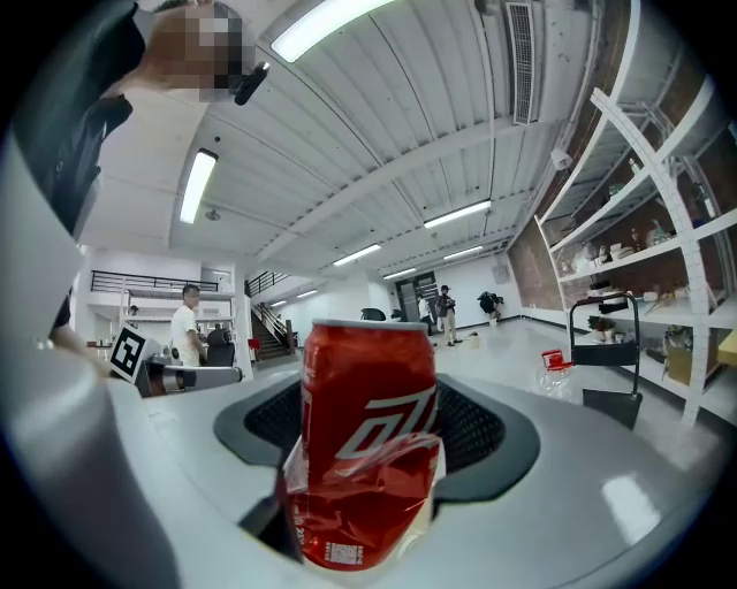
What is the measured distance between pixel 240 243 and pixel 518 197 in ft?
18.526

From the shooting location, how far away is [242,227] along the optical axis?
2.436 metres

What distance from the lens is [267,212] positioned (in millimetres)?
2306

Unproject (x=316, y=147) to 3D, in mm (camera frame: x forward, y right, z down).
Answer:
(1498, -633, -1537)

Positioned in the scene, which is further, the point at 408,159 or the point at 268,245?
the point at 268,245

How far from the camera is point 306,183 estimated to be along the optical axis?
77.85 inches

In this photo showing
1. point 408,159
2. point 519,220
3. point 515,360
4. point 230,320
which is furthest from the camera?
point 519,220

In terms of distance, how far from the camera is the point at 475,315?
515.8 cm

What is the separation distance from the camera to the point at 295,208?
95.01 inches

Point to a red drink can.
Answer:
(369,414)

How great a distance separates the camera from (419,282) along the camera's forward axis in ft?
17.684

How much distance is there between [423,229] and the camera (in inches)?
146.77

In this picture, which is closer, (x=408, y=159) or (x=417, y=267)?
(x=408, y=159)

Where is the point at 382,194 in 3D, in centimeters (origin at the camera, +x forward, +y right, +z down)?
(249.2, 11.9, -149.1)

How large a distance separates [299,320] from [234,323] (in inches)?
102.12

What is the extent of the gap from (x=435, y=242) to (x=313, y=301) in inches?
159.38

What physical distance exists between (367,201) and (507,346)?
3.636 metres

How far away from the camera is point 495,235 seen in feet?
14.240
